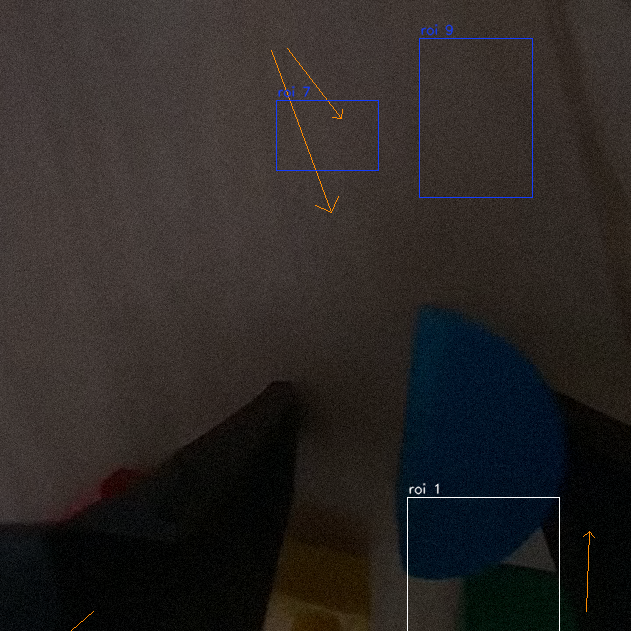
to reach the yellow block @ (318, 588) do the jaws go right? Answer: No.
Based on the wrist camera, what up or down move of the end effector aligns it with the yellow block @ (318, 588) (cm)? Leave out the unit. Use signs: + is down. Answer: +1.9
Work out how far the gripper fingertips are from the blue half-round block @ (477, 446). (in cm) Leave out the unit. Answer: 3.1
